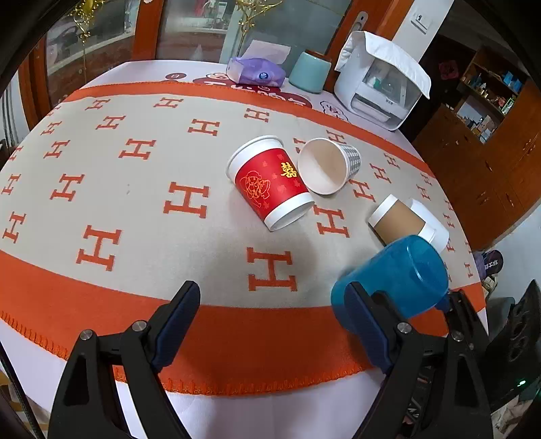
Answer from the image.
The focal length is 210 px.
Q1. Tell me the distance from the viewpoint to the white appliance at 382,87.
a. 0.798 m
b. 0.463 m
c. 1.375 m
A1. b

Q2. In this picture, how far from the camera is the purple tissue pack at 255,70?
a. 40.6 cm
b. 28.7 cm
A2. a

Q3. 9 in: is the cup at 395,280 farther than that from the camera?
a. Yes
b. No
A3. b

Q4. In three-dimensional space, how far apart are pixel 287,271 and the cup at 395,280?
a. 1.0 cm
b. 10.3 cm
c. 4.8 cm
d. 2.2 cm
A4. b

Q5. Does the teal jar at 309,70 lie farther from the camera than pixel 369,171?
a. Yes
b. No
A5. a

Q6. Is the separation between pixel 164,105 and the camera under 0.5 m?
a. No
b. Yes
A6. b

